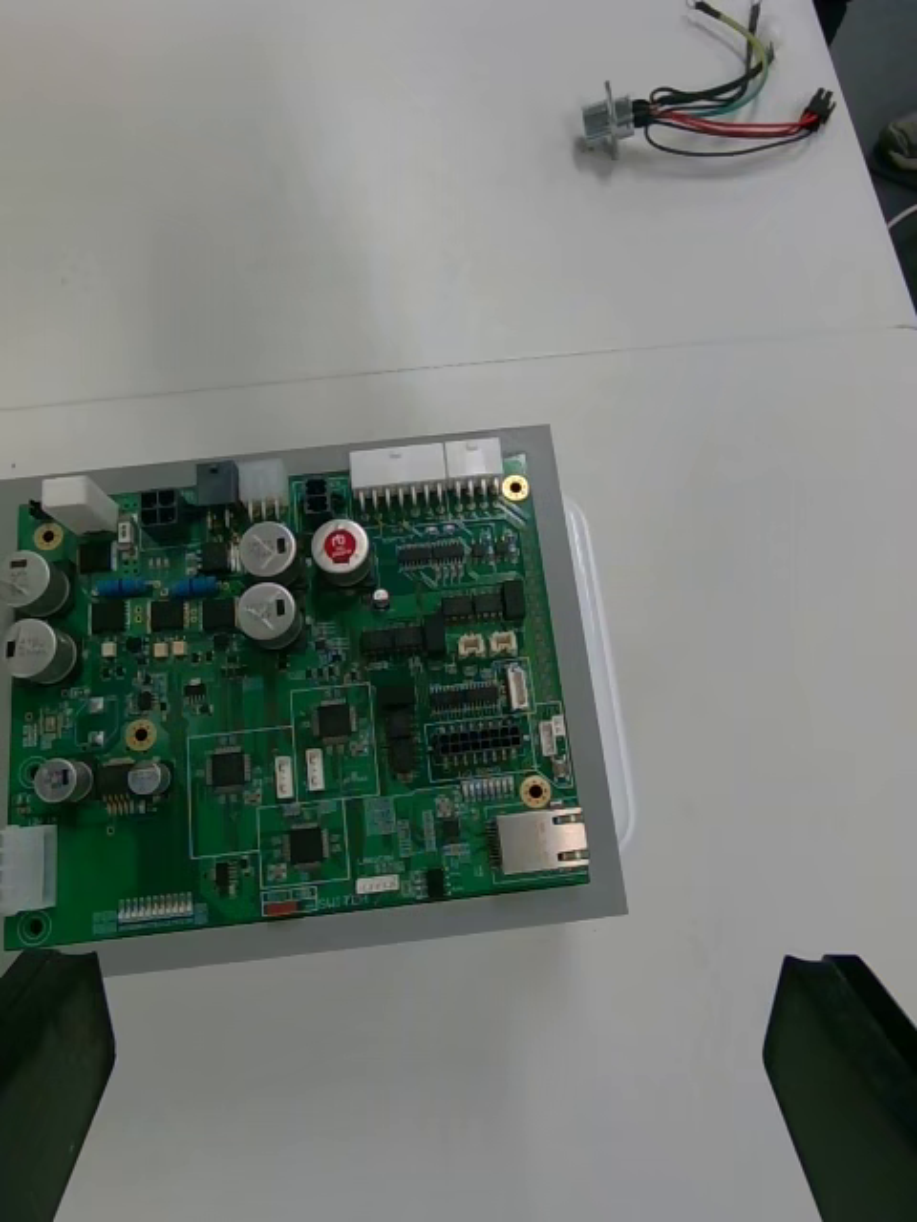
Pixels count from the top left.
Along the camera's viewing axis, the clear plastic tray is 15.0 inches out.
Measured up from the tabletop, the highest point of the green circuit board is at 5.9 inches.
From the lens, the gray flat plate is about 8.8 inches away.
